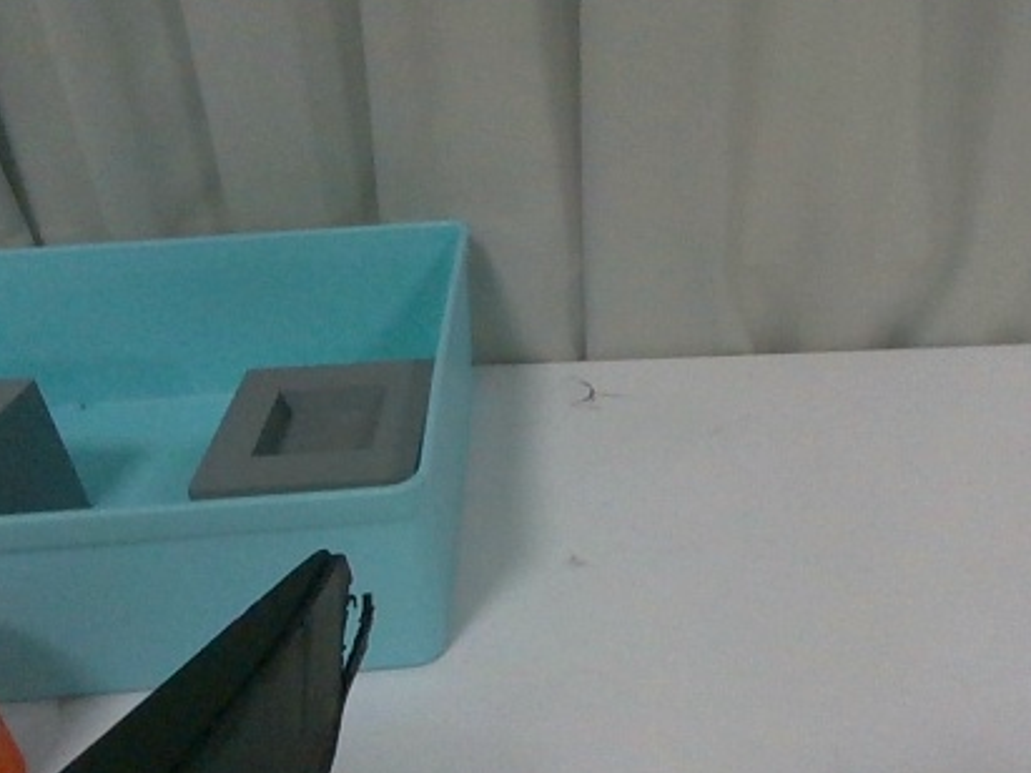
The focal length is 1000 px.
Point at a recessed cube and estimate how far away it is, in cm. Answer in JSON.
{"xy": [307, 425], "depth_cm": 44.6}
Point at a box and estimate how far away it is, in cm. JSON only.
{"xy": [76, 601], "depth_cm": 37.6}
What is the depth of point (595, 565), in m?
0.471
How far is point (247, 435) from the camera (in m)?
0.423
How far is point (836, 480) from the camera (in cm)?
51.9
